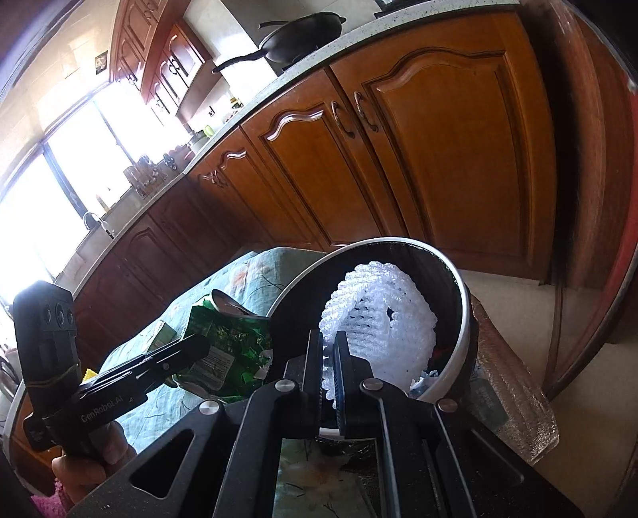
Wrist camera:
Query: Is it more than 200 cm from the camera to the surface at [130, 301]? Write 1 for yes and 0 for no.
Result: 0
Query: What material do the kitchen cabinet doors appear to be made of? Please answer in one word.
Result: Wood
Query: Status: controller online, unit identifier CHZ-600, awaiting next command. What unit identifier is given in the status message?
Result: The unit identifier is CHZ-600.
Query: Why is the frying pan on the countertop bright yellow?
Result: The frying pan on the countertop is black, not yellow.
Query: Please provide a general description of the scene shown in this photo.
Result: The photo shows a kitchen, tilted in view, with wooden cabinets, a countertop and bright windows. A black gripper extends from the bottom of the image toward a round bin with white netting inside it. A shiny green packet lies on a pale patterned cloth or sheet beside the bin.
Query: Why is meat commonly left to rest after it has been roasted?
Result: Resting allows the meat to retain more of its juices when it is carved.
